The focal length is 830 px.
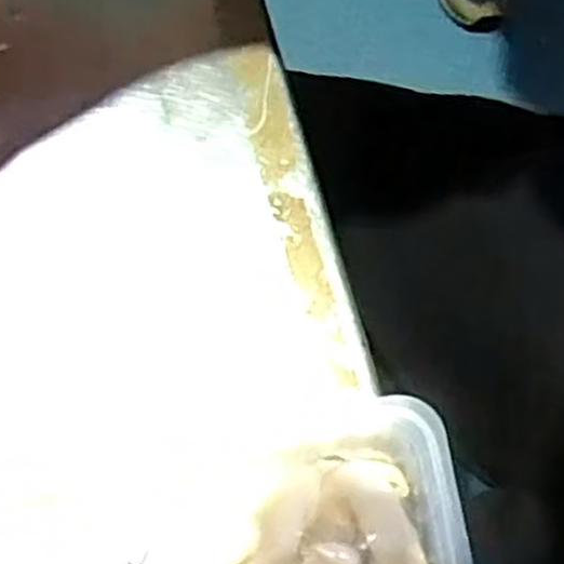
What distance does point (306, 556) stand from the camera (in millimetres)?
251

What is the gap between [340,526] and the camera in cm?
25.4

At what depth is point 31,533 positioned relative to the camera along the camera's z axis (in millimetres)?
257

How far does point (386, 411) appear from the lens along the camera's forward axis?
10.32 inches

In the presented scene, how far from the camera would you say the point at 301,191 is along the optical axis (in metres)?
0.31
